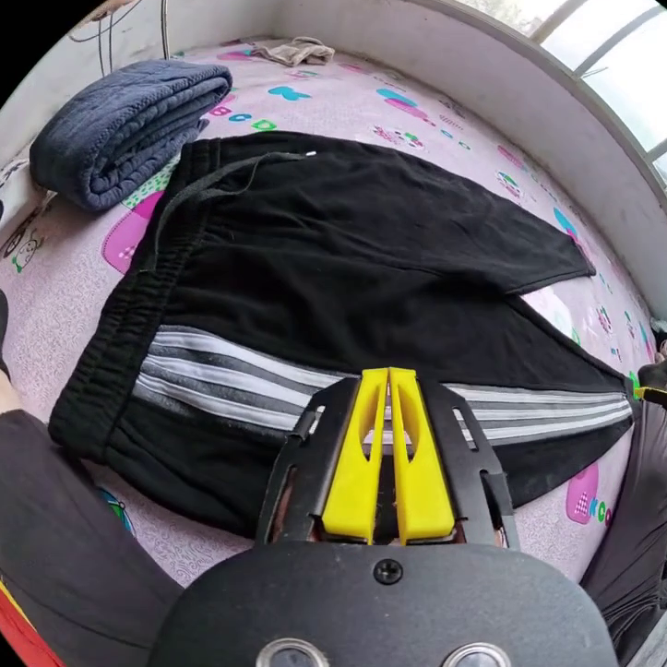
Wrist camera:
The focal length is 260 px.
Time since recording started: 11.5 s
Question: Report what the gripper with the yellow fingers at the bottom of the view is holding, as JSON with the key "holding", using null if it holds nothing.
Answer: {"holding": null}

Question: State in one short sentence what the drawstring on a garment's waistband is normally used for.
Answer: It is used to tighten or loosen the waistband so the garment fits.

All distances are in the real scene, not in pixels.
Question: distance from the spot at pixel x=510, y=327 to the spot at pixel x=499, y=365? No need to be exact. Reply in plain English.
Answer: Approximately 9 cm.

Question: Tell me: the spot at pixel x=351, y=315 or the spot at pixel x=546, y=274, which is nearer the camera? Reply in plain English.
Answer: That's the spot at pixel x=351, y=315.

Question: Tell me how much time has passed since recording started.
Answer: 11.5 seconds

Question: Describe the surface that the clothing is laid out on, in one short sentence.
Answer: It is a pale pink fabric surface printed with colorful letters and cartoon shapes.

